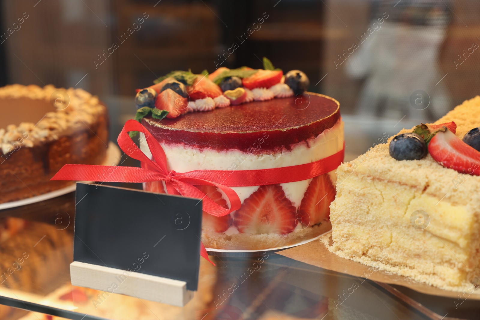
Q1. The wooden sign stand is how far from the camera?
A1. 48.3 cm

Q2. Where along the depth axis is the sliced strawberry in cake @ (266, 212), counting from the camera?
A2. 52.8 cm

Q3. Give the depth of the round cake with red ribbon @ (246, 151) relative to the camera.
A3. 51.4 cm

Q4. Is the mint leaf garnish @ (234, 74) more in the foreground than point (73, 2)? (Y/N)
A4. Y

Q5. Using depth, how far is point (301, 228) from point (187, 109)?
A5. 13.6 cm

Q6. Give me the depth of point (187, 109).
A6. 57.1 cm

